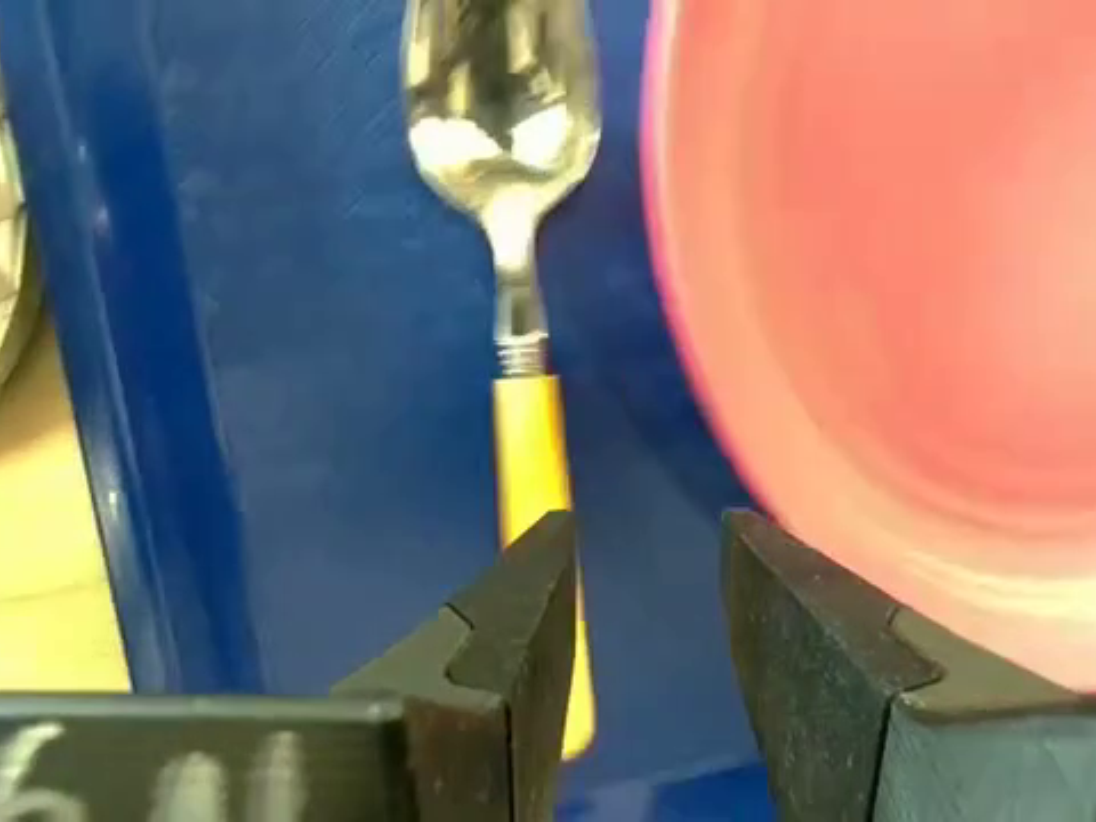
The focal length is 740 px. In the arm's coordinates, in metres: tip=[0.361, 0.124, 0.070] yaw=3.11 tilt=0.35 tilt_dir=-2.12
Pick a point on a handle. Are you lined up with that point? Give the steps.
Handle: pixel (526, 396)
Where the gripper would land: (576, 478)
Offset right in the picture ~ -0.014 m
Offset up in the picture ~ 0.021 m
Picture right, in the arm's axes = (cos(yaw), sin(yaw)) = (cos(3.11), sin(3.11)) = (-1.000, 0.032)
Picture up, in the arm's axes = (-sin(yaw), cos(yaw)) = (-0.032, -1.000)
Move = offset right * picture right + offset up * picture up = -0.014 * (-1.000, 0.032) + 0.021 * (-0.032, -1.000) = (0.013, -0.021) m
Goal = tip + move = (0.361, 0.124) + (0.013, -0.021) = (0.374, 0.103) m
Length of the move = sqrt(0.013**2 + (-0.021)**2) = 0.025 m
Lined up (within 0.02 m)? 0.025 >= 0.02, so no
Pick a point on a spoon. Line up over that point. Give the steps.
Spoon: pixel (501, 76)
Where the gripper would land: (576, 478)
Offset right in the picture ~ -0.020 m
Offset up in the picture ~ 0.089 m
Picture right, in the arm's axes = (cos(yaw), sin(yaw)) = (cos(3.11), sin(3.11)) = (-1.000, 0.032)
Picture up, in the arm's axes = (-sin(yaw), cos(yaw)) = (-0.032, -1.000)
Move = offset right * picture right + offset up * picture up = -0.020 * (-1.000, 0.032) + 0.089 * (-0.032, -1.000) = (0.017, -0.090) m
Goal = tip + move = (0.361, 0.124) + (0.017, -0.090) = (0.378, 0.034) m
Length of the move = sqrt(0.017**2 + (-0.090)**2) = 0.092 m
Lined up before moving (within 0.02 m)? 0.092 >= 0.02, so no
